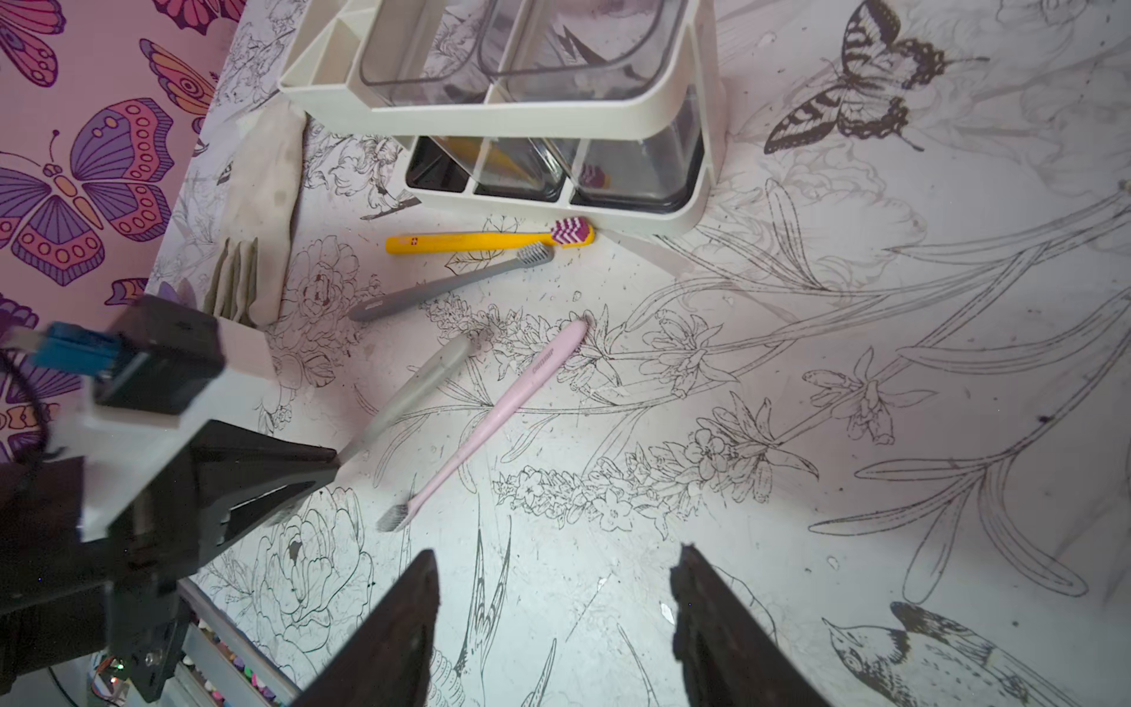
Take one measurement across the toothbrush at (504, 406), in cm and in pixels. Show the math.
Real size ≈ 19.3 cm
Endpoints: (384, 531), (586, 322)
Size in the image = √((586 - 384)² + (531 - 322)²) = 291 px
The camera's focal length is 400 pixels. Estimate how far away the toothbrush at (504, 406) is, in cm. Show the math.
Depth = focal length · real size / size in the image = 400 · 19.3 / 291 = 26.5 cm
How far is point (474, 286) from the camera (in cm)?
28.5
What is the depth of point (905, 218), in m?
0.183
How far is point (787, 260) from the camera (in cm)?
20.1
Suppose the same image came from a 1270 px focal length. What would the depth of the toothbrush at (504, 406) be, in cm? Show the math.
Depth = focal length · real size / size in the image = 1270 · 19.3 / 291 = 84.2 cm
